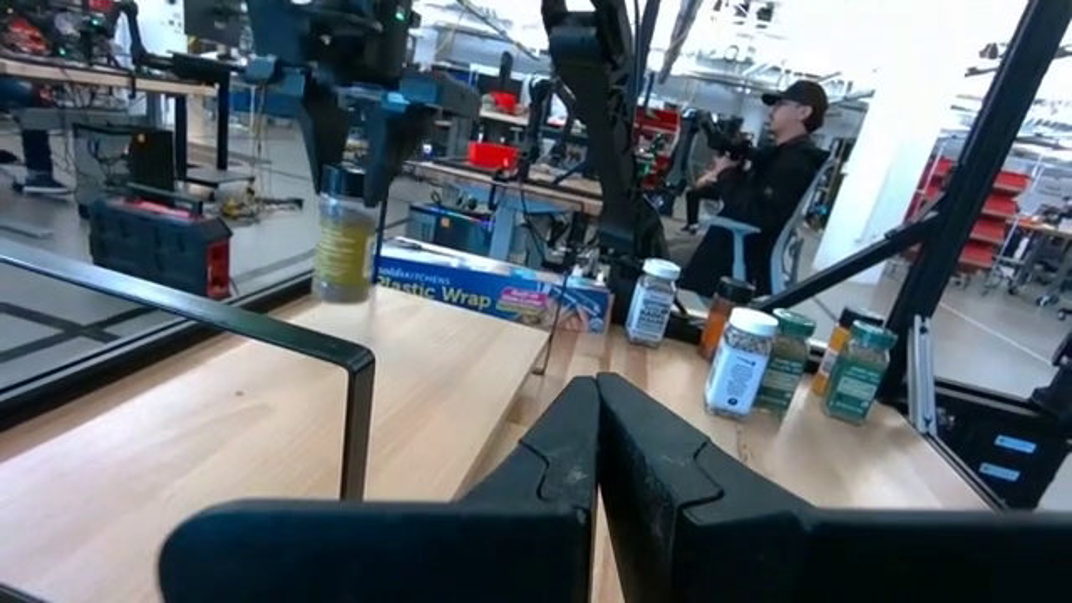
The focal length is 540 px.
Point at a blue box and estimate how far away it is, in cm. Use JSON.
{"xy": [508, 292], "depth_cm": 67.9}
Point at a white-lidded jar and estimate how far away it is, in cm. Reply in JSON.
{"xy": [739, 365], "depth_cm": 53.4}
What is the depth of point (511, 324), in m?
0.56
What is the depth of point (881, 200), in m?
3.66
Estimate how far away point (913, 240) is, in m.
0.66
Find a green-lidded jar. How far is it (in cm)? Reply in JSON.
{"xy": [791, 349], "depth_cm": 56.2}
